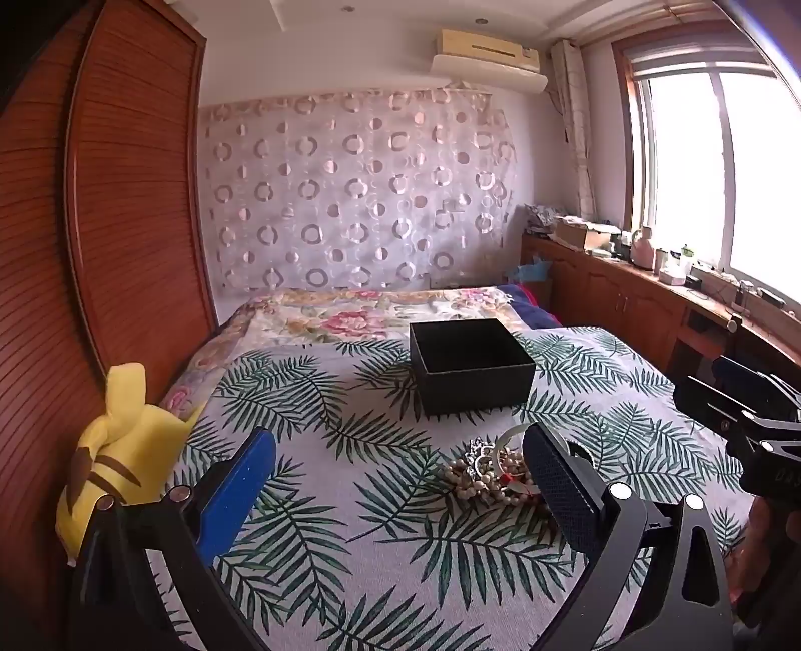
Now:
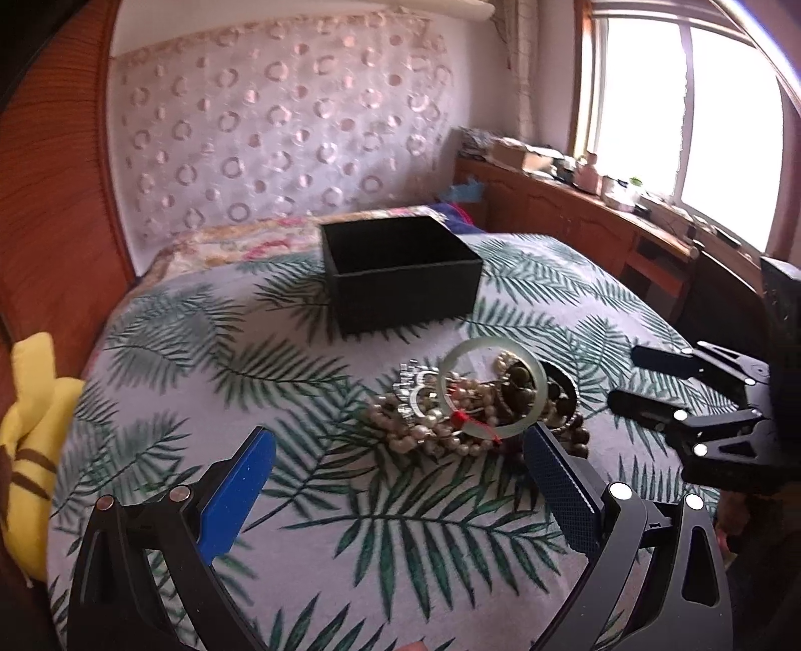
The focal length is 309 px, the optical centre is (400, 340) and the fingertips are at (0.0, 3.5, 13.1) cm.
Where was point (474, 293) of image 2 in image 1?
[528, 387]
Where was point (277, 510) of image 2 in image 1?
[372, 530]
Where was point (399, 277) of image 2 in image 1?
[472, 376]
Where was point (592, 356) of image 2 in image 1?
[617, 436]
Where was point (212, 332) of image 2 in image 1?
[320, 400]
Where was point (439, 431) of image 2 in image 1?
[492, 487]
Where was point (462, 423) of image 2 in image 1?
[508, 482]
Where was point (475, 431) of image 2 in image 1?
[517, 488]
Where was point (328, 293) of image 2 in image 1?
[415, 380]
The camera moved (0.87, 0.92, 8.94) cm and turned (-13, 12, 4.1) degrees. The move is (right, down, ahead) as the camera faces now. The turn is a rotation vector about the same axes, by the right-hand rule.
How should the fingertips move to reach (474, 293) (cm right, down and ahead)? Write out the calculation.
Match in image 1: (528, 387)
Lens distortion: too large to triangulate
Estimated depth ~ 26.7 cm
Right of the camera ~ 6.6 cm
Down from the camera ~ -4.2 cm
From the fingertips = (right, down, depth) - fingertips = (6.6, -4.2, 26.7) - (0.0, 3.5, 13.1) = (6.6, -7.7, 13.6) cm
Would closing now pinch that exact spot? no
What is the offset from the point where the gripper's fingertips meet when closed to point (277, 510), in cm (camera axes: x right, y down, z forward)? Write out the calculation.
Match in image 1: (372, 530)
Lens distortion: too large to triangulate
Estimated depth ~ 14.1 cm
Right of the camera ~ -6.8 cm
Down from the camera ~ 9.3 cm
From the fingertips = (right, down, depth) - fingertips = (-6.8, 9.3, 14.1) - (0.0, 3.5, 13.1) = (-6.8, 5.8, 1.0) cm
Would closing now pinch that exact spot? no
